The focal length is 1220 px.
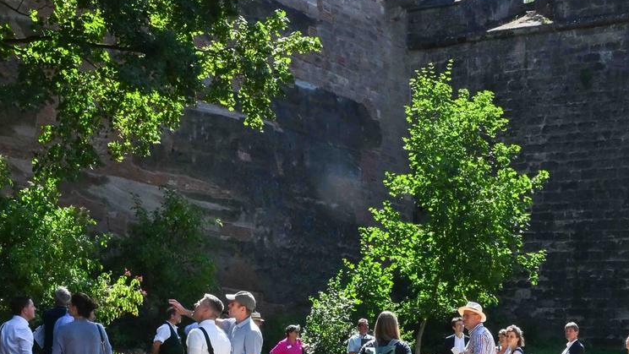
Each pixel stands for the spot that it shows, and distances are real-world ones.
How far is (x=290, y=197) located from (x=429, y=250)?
11.6ft

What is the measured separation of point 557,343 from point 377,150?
537cm

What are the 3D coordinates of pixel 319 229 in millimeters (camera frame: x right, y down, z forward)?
(102, 1000, 23331)

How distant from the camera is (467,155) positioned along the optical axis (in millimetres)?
20824

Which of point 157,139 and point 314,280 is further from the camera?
point 314,280

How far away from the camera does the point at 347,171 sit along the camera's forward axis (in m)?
24.2

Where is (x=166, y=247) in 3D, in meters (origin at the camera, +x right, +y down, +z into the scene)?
(-2.23, 1.07, 18.24)

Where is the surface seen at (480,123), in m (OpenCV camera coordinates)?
(2.94, -0.95, 21.75)

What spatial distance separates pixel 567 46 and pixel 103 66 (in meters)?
11.4

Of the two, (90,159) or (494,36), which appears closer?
(90,159)

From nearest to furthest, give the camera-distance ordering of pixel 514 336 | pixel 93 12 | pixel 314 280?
pixel 514 336 < pixel 93 12 < pixel 314 280

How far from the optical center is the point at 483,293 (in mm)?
19971

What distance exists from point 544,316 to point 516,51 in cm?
536

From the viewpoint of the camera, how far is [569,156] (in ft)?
77.7

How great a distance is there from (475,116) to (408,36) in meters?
5.79

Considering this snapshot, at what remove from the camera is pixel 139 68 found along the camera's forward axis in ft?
46.6

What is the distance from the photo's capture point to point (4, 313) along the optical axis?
49.3 ft

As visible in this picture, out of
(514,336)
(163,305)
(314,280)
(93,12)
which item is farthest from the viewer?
(314,280)

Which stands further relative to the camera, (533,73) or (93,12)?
(533,73)

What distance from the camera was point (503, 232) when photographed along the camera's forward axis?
20.1 m

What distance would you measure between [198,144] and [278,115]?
2222mm

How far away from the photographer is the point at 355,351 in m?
13.1

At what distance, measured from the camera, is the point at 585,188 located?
76.5 ft
